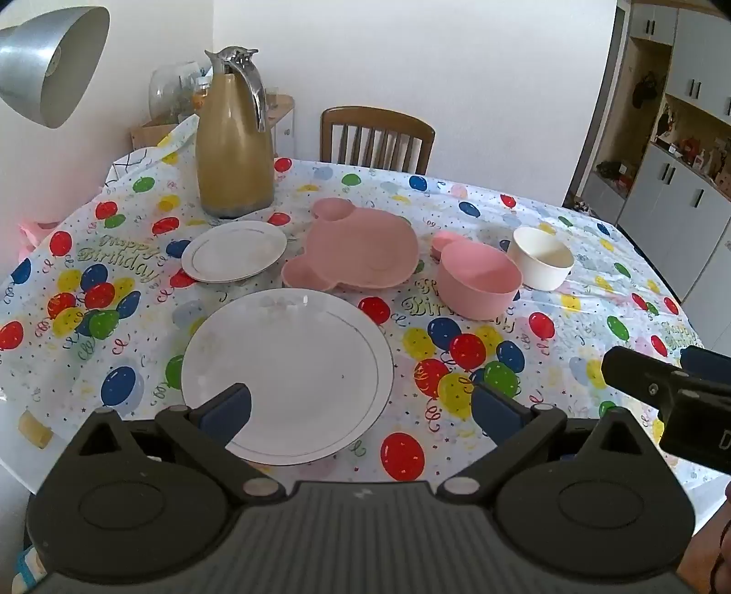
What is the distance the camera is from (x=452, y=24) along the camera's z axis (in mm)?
937

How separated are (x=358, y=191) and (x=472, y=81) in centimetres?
90.9

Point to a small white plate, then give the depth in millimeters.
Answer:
(233, 250), 475 millimeters

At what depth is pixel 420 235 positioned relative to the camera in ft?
1.84

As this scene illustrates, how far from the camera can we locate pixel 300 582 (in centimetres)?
3.6

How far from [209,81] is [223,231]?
1.718 feet

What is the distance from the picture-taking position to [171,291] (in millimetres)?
395

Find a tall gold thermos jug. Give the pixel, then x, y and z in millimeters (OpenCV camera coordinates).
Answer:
[233, 137], at (-200, -261, 464)

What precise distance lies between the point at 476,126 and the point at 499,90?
19.2 centimetres

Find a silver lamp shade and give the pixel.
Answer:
(50, 64)

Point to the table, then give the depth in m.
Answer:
[594, 320], 0.453 m

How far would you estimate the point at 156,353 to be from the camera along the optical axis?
0.32 meters

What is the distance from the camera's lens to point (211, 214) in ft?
1.80

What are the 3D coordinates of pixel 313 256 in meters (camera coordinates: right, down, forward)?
(-0.064, -0.065, 0.457)

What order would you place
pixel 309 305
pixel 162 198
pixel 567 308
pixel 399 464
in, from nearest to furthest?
1. pixel 399 464
2. pixel 309 305
3. pixel 567 308
4. pixel 162 198

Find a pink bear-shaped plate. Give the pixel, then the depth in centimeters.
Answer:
(357,249), 51.1 centimeters

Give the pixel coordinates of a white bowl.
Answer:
[542, 258]

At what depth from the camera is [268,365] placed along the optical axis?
1.135ft

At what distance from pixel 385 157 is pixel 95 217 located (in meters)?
1.13

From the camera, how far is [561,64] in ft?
3.18

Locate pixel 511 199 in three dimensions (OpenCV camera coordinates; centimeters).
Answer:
(34.6, -24.3, 71.3)

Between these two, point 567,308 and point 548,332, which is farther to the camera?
point 567,308

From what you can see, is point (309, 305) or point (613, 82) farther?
point (613, 82)
